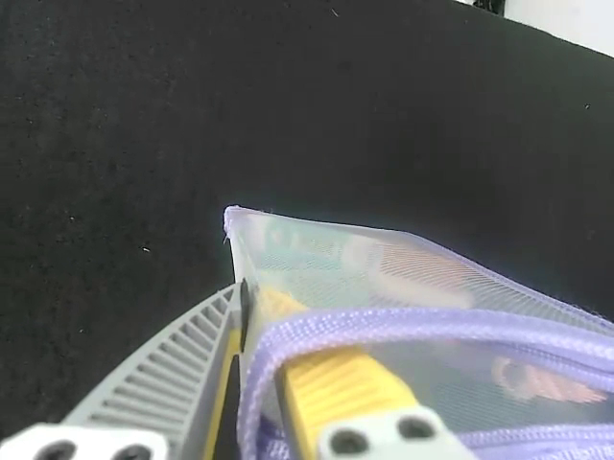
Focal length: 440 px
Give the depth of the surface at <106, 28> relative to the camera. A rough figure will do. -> Maybe 283 mm.
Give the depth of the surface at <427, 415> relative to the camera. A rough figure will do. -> Maybe 78 mm.
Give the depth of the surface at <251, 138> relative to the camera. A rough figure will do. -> Maybe 297 mm.
